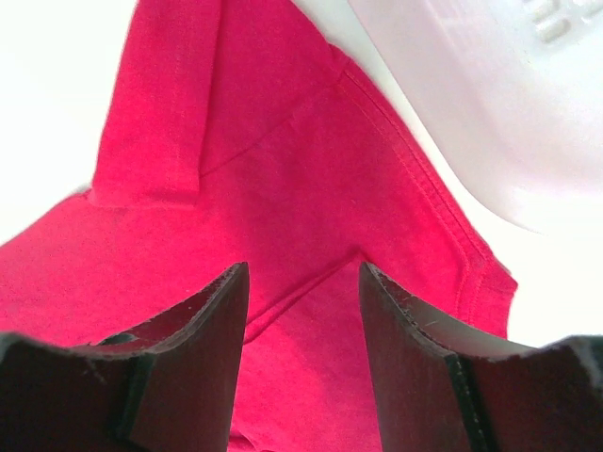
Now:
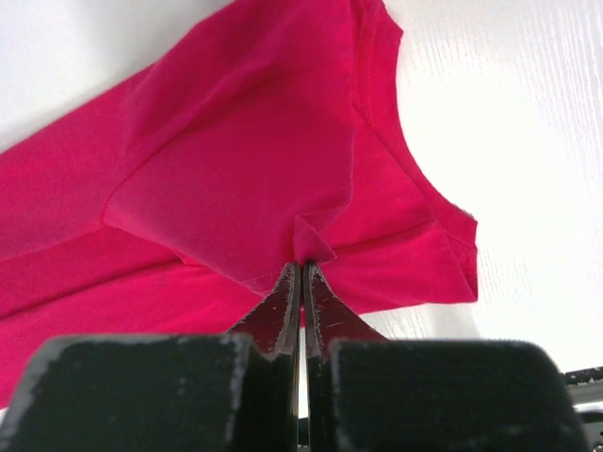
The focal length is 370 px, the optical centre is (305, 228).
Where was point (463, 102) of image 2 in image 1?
[536, 328]
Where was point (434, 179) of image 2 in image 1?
hidden
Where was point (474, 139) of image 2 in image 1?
hidden
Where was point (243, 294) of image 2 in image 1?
out of view
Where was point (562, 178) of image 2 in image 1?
out of view
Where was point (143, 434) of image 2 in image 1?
on the gripper
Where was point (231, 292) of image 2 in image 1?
out of view
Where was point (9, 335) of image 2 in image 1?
out of view
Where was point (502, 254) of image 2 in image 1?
out of view
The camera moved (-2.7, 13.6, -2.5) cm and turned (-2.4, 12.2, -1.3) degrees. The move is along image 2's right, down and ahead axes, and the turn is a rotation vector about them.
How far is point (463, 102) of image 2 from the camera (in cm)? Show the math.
Same point in image 1: (536, 328)
Lens distortion: small
With the camera's turn undone = (536, 328) rotated by (2.4, -12.2, 1.3) degrees = (435, 306)
Disparity in y = 306 - 102 = 204 px
Pixels from centre = 306 - 228 = 78 px
Depth = (focal length * move down - pixels from centre * move ahead) / disparity = (370 * 13.6 - 78 * (-2.5)) / 204 = (5032 - (-195)) / 204 = 5227 / 204 = 25.6 cm
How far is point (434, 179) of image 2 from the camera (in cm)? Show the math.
Same point in image 1: hidden, so can't triangulate
Depth ≈ 27.4 cm
